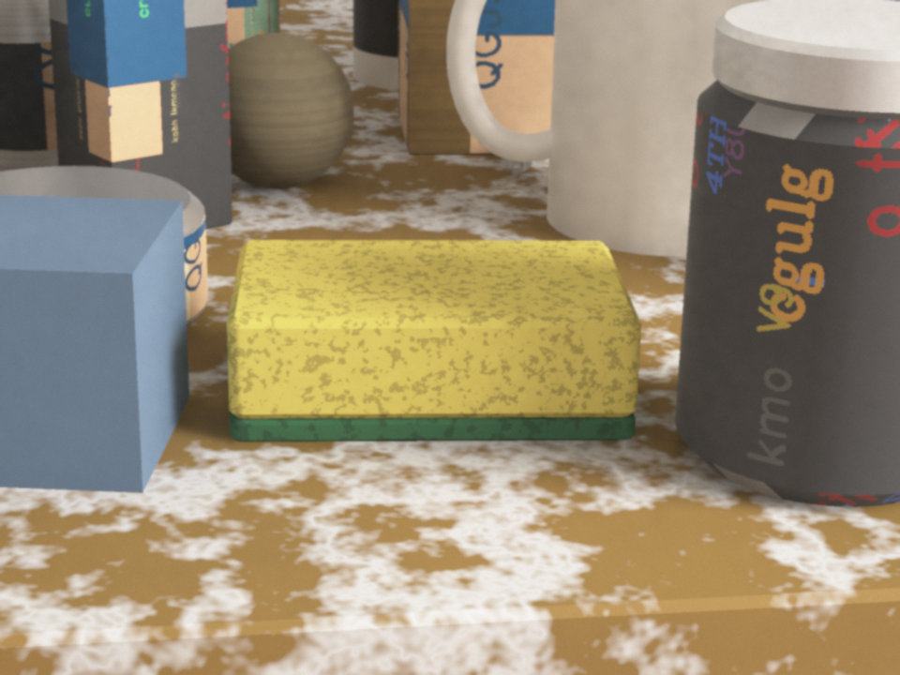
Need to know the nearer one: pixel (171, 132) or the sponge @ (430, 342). The sponge @ (430, 342).
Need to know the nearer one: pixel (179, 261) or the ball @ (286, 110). Pixel (179, 261).
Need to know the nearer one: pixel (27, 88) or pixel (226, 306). Pixel (226, 306).
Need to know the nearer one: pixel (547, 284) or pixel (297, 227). Pixel (547, 284).
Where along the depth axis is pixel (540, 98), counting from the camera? ~698 mm.
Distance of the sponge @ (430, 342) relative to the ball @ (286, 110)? ~211 mm.
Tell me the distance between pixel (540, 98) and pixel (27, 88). ~199 mm.
